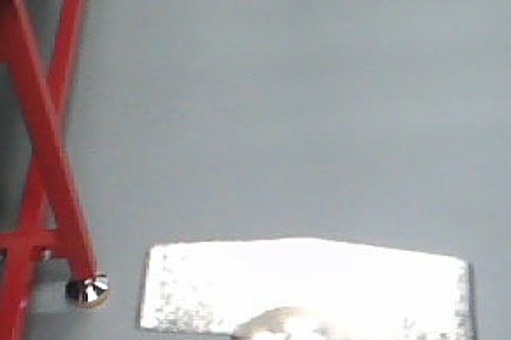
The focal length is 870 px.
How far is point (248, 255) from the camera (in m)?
0.24
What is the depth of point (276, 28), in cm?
209.9
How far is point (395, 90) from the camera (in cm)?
191.4
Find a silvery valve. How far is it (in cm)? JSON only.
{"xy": [304, 307], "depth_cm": 21.5}
